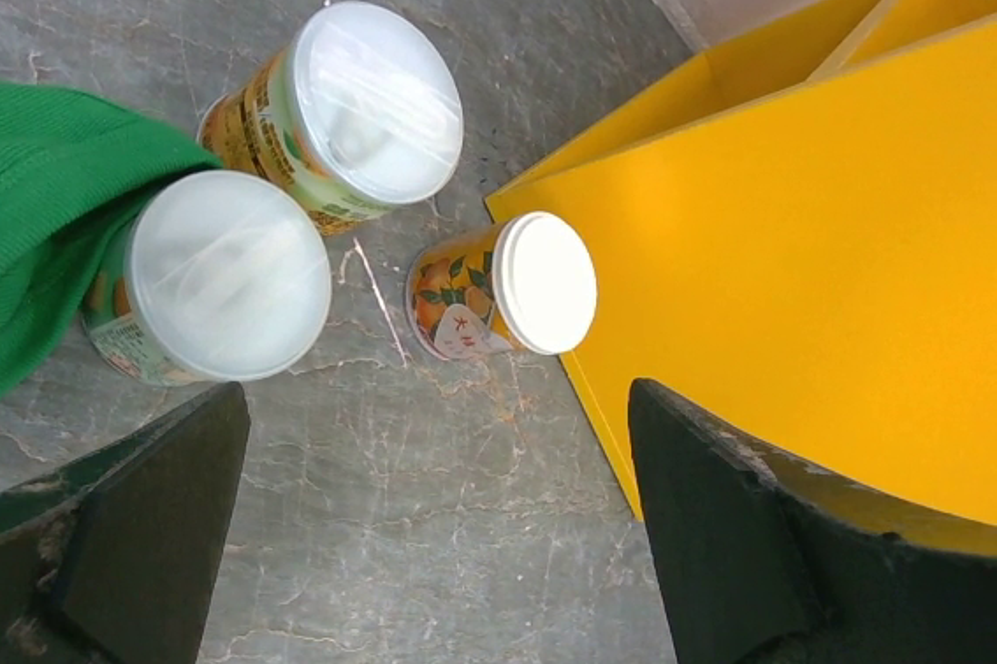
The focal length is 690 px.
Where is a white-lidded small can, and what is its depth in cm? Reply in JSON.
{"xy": [350, 120], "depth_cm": 23.7}
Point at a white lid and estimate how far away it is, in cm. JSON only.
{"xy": [229, 281], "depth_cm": 21.4}
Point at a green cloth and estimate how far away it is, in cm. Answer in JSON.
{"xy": [6, 185], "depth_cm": 19.8}
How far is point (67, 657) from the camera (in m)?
0.080
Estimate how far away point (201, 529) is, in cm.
12.1
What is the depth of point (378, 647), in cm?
31.2
